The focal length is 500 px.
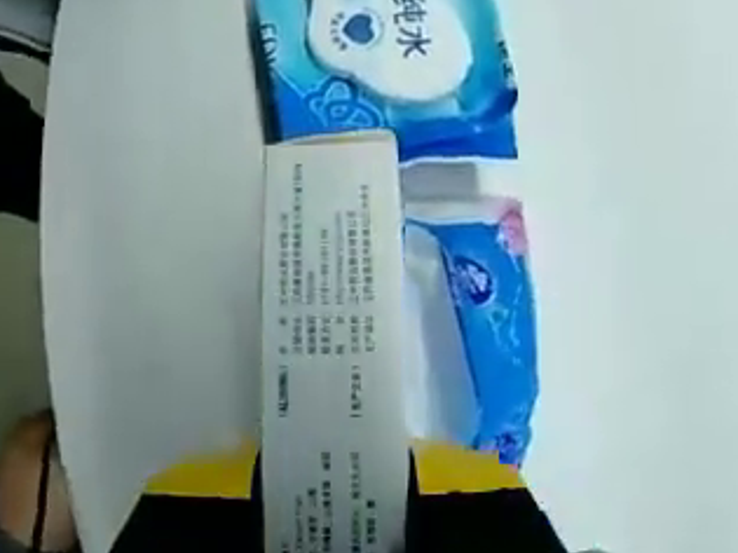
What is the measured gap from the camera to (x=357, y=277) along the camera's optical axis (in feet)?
0.315

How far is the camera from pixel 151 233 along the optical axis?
236 mm

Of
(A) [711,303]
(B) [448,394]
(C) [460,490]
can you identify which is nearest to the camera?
(C) [460,490]

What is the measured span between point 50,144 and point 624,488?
14.94 inches

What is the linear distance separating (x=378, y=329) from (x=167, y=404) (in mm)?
181

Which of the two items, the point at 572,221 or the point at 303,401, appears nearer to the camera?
the point at 303,401

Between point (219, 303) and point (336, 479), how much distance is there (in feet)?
0.537

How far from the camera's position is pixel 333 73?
0.668ft

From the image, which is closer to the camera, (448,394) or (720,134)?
(448,394)

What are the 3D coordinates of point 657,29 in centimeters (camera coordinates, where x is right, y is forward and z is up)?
(18.1, 23.8, 14.5)

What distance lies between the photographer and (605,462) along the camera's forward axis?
0.737 ft

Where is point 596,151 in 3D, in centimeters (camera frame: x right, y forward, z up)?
(12.1, 23.4, 6.3)

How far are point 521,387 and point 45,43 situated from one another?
1.133 feet

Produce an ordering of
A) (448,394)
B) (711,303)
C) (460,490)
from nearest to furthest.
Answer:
(460,490) → (448,394) → (711,303)

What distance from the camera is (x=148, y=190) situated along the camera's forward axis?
0.780ft

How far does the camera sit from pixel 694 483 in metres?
0.222

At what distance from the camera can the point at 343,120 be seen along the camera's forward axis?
20.5cm

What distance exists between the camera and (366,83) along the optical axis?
20.2 centimetres

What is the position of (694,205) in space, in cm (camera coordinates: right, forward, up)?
(18.4, 23.1, 3.5)

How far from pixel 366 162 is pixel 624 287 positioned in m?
0.186

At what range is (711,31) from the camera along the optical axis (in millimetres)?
237

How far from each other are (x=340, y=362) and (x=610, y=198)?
7.86 inches

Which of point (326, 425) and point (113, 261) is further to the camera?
point (113, 261)
